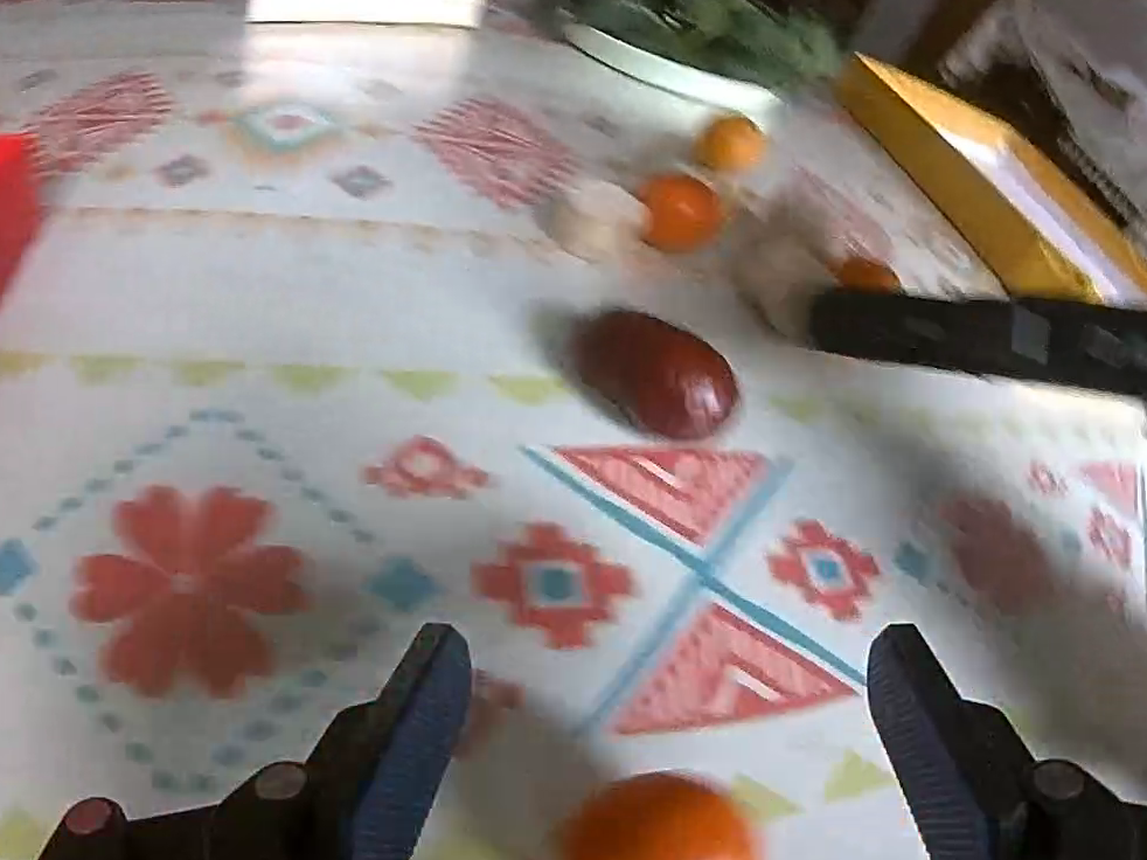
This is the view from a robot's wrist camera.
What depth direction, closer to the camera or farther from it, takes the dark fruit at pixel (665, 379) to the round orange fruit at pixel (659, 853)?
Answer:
Closer
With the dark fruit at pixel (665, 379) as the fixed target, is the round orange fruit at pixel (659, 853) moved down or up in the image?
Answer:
Up
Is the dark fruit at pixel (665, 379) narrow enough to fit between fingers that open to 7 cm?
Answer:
Yes
